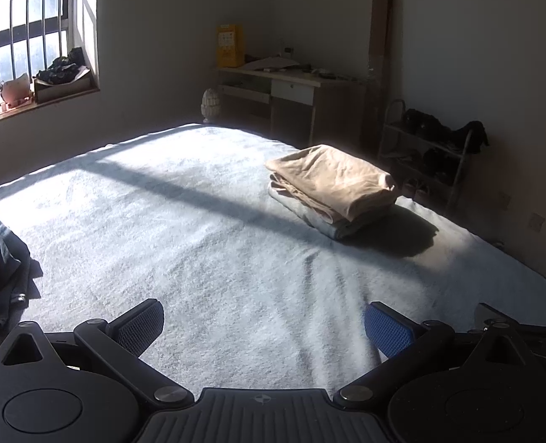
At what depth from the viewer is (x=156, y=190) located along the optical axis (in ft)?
2.36

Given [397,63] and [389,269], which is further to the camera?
[397,63]

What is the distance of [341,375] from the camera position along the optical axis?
1.166ft

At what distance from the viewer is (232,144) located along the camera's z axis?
3.292ft

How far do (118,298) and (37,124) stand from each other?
4.653 ft

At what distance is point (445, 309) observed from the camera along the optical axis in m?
0.46

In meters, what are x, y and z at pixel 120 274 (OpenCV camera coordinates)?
(-0.255, 0.087, 0.478)

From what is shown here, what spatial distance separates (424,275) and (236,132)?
0.85 metres

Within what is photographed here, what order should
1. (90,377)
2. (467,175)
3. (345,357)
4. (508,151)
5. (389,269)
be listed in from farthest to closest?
(467,175), (508,151), (389,269), (345,357), (90,377)

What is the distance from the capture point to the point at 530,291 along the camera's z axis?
19.46 inches

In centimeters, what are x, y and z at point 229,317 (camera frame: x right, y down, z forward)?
(-6.1, 13.7, 43.2)

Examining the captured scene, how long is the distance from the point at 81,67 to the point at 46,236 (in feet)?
4.88

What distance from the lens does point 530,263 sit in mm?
1226

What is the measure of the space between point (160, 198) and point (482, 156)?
1.42 meters

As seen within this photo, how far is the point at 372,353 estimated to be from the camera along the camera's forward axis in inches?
15.41

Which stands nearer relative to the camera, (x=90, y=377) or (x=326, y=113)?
(x=90, y=377)

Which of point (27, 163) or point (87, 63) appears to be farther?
point (87, 63)

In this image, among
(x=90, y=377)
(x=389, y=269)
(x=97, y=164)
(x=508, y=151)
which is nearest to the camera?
(x=90, y=377)

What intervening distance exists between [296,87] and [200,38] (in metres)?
0.73

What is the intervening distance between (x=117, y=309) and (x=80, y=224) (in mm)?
287

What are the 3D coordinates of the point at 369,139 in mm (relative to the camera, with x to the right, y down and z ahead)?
(520, -444, 1599)

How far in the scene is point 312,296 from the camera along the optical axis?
1.568 ft

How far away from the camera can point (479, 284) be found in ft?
1.68
